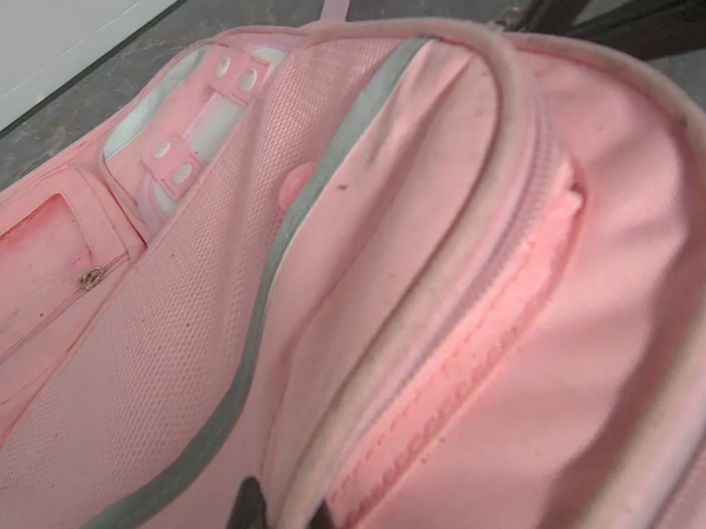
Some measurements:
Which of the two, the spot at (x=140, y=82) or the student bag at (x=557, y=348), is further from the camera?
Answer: the spot at (x=140, y=82)
